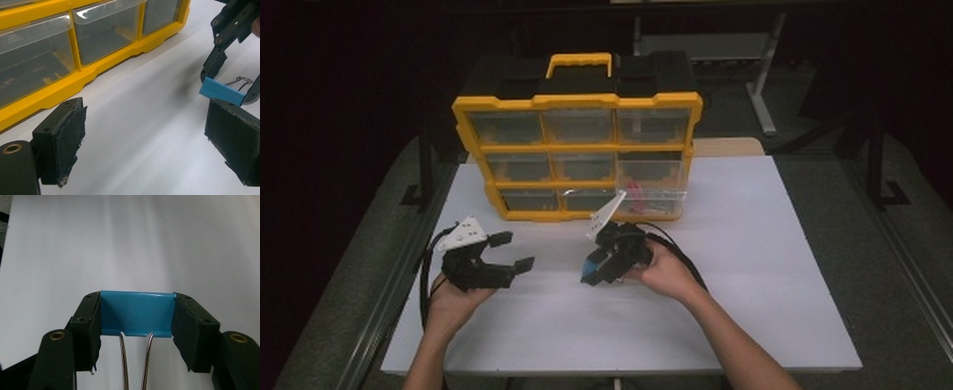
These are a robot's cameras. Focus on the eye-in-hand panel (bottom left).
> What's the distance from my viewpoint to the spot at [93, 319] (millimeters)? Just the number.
74
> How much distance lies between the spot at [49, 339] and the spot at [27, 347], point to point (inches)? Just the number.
4.8
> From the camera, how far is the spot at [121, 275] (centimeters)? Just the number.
17.9
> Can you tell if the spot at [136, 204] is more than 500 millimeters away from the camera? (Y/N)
N
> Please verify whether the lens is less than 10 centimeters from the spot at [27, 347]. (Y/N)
N
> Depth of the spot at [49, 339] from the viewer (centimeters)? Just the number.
6.3
